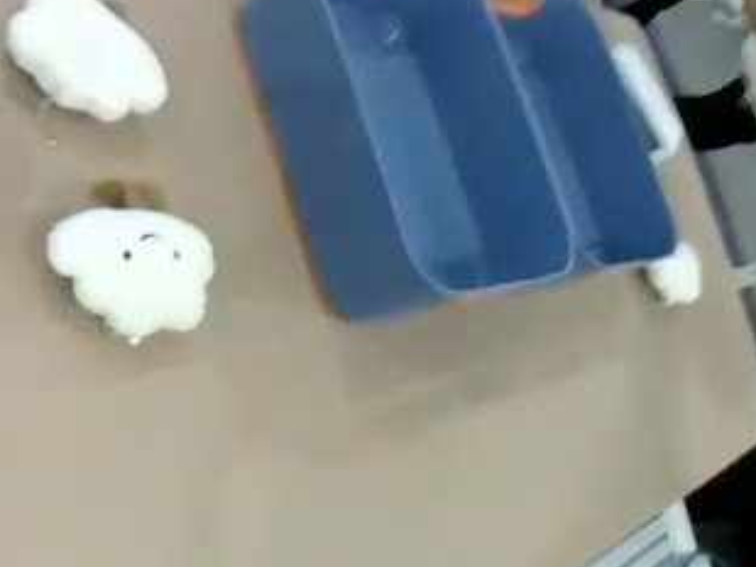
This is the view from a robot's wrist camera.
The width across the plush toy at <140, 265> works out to 9.2 centimeters.
